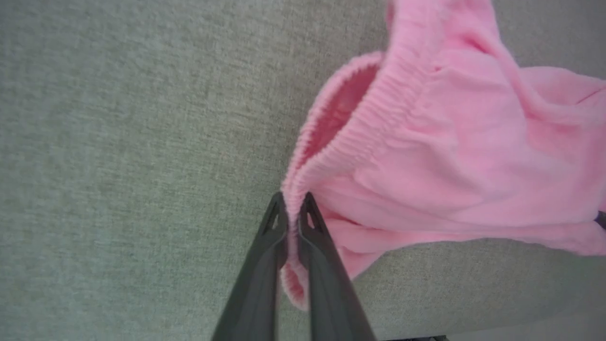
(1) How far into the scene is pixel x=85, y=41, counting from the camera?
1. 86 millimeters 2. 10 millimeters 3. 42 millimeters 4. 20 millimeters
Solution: 1
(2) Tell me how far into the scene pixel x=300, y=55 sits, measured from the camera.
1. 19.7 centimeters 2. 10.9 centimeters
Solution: 2
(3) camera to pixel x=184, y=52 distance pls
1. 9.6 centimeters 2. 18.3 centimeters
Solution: 1
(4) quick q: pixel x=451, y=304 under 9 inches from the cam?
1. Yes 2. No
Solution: 1
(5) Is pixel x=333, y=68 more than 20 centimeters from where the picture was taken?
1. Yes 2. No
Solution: 2
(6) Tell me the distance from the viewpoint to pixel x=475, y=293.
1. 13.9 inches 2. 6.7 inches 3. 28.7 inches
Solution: 2
